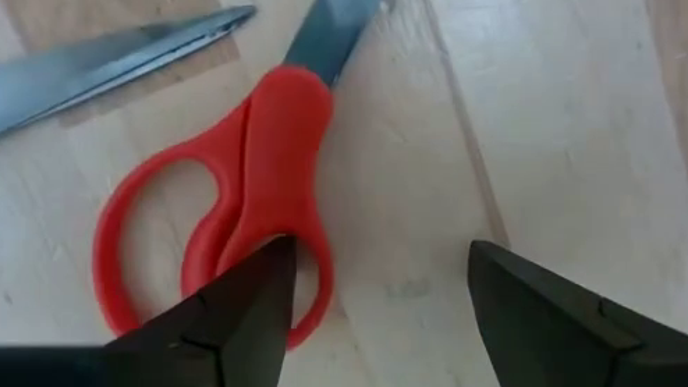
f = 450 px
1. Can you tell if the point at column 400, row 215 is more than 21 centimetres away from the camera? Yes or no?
No.
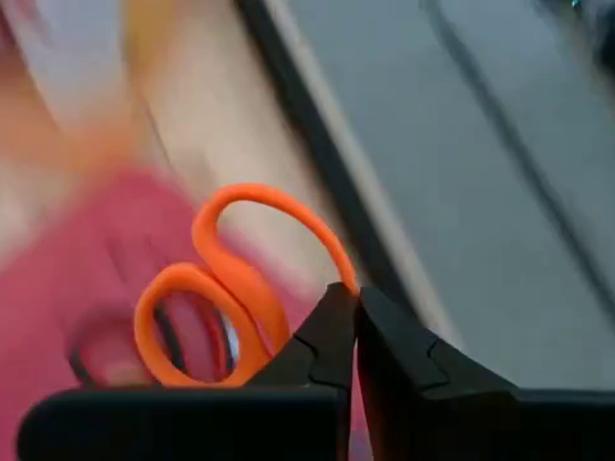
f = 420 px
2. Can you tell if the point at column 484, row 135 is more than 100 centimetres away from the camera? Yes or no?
Yes.
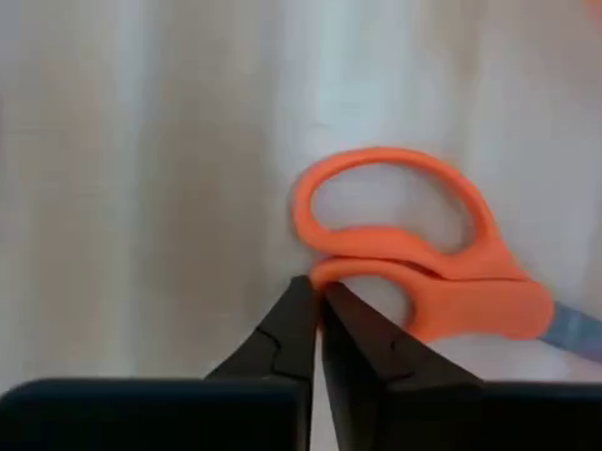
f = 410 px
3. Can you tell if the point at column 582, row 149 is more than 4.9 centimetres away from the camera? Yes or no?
Yes.
